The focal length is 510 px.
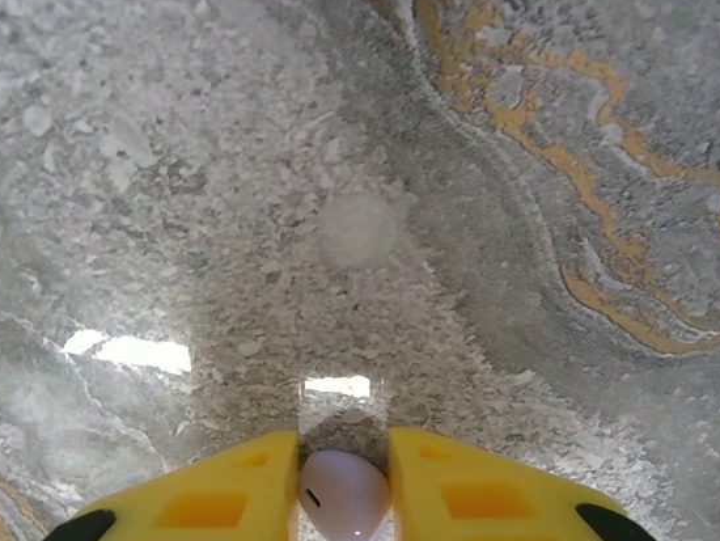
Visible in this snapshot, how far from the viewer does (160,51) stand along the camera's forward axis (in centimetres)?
6.6

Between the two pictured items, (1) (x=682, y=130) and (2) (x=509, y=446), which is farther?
(2) (x=509, y=446)

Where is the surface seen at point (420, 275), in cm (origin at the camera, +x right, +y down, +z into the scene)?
(0.9, 0.1, 8.1)

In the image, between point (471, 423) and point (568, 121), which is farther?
point (471, 423)

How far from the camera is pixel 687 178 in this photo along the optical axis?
0.077 meters

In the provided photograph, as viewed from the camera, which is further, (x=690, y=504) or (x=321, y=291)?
(x=690, y=504)

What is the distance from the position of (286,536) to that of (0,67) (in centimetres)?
7.6

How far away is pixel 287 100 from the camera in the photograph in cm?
6.9

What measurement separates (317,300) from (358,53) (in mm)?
37

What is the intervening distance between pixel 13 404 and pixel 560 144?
0.099m

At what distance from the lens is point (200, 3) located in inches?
2.52

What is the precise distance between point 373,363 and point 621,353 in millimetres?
42

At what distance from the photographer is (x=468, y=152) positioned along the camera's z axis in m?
0.074

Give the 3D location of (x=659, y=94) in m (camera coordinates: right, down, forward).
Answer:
(0.042, -0.025, 0.072)

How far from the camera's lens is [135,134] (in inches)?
2.75

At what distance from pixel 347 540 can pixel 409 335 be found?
0.037 meters

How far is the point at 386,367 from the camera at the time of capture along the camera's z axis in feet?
0.287

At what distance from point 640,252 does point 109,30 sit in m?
0.084

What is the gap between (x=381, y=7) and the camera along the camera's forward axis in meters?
0.065

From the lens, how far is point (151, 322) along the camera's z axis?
0.082 meters

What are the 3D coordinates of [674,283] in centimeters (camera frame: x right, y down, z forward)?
(5.1, 0.2, 8.4)
